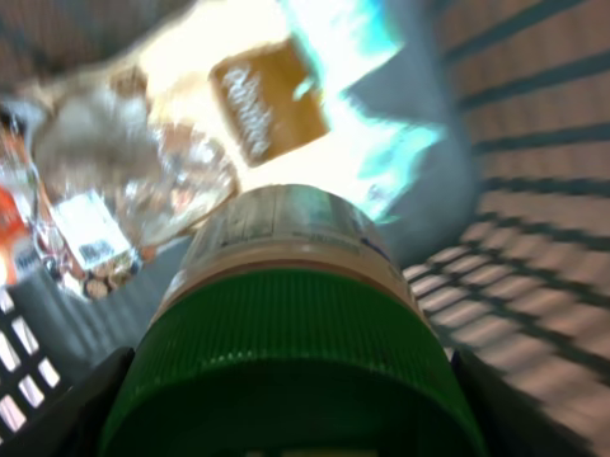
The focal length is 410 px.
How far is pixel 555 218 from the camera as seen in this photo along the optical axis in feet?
0.88

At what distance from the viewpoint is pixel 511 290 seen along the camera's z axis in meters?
0.25

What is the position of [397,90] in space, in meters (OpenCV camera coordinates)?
(0.069, -0.105, 0.320)

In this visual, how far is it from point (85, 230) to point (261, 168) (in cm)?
12.8

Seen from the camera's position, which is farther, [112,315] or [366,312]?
[112,315]

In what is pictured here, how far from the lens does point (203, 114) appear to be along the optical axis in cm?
26.1

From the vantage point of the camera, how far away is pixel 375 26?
28.7cm

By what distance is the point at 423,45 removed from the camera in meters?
0.31

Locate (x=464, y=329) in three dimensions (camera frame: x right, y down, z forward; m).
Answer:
(0.088, 0.056, 0.237)

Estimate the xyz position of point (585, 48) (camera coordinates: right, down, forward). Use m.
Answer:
(0.137, -0.089, 0.214)

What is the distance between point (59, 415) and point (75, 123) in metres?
0.25

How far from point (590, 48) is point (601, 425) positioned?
171 millimetres

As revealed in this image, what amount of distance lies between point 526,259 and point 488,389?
22.6 centimetres

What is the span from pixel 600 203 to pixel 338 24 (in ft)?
0.63

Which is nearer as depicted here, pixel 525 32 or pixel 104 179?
pixel 525 32

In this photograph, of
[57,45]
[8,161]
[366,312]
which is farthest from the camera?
[8,161]

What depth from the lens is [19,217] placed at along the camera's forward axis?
0.874 feet

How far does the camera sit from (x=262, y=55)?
262 millimetres

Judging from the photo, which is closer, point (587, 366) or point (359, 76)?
point (587, 366)

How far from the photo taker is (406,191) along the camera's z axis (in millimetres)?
332

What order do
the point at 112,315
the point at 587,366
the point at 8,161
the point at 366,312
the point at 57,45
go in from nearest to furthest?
the point at 366,312, the point at 587,366, the point at 57,45, the point at 8,161, the point at 112,315

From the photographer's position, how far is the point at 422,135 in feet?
1.00
